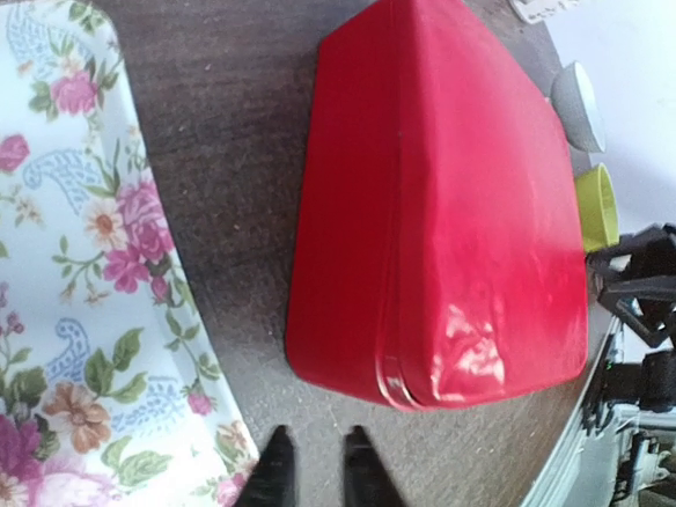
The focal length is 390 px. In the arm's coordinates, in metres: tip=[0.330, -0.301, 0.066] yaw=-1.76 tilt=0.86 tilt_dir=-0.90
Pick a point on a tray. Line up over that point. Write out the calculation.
Tray: at (82, 390)
Spot straight below the gripper: (230, 400)
Gap right in the image ≈ -0.055 m
Gap up in the image ≈ 0.006 m
Image right, in the arm's axes = (cos(yaw), sin(yaw)) = (cos(-1.76), sin(-1.76)) = (-0.188, -0.982)
Image up, in the arm's axes = (-sin(yaw), cos(yaw)) = (0.982, -0.188)
Move = gap right × image right + gap up × image up = -0.055 × (-0.188, -0.982) + 0.006 × (0.982, -0.188) = (0.016, 0.053) m
New position = tip + move = (0.330, -0.301) + (0.016, 0.053) = (0.346, -0.248) m
Length of the move = √(0.016² + 0.053²) = 0.055 m
Lined up before the move (within 0.02 m)? 0.055 ≥ 0.02, so no
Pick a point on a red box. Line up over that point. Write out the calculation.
Red box: at (438, 292)
Spot straight below the gripper: (230, 400)
Gap right in the image ≈ 0.030 m
Gap up in the image ≈ 0.040 m
Image right, in the arm's axes = (cos(yaw), sin(yaw)) = (cos(-1.76), sin(-1.76)) = (-0.188, -0.982)
Image up, in the arm's axes = (-sin(yaw), cos(yaw)) = (0.982, -0.188)
Move = gap right × image right + gap up × image up = 0.030 × (-0.188, -0.982) + 0.040 × (0.982, -0.188) = (0.034, -0.037) m
New position = tip + move = (0.330, -0.301) + (0.034, -0.037) = (0.364, -0.338) m
Length of the move = √(0.034² + (-0.037)²) = 0.050 m
Lined up before the move (within 0.02 m)? 0.050 ≥ 0.02, so no
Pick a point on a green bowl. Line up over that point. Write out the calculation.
Green bowl: at (597, 205)
Spot straight below the gripper: (230, 400)
Gap right in the image ≈ 0.378 m
Gap up in the image ≈ 0.138 m
Image right, in the arm's axes = (cos(yaw), sin(yaw)) = (cos(-1.76), sin(-1.76)) = (-0.188, -0.982)
Image up, in the arm's axes = (-sin(yaw), cos(yaw)) = (0.982, -0.188)
Move = gap right × image right + gap up × image up = 0.378 × (-0.188, -0.982) + 0.138 × (0.982, -0.188) = (0.064, -0.397) m
New position = tip + move = (0.330, -0.301) + (0.064, -0.397) = (0.394, -0.698) m
Length of the move = √(0.064² + (-0.397)²) = 0.402 m
Lined up before the move (within 0.02 m)? 0.402 ≥ 0.02, so no
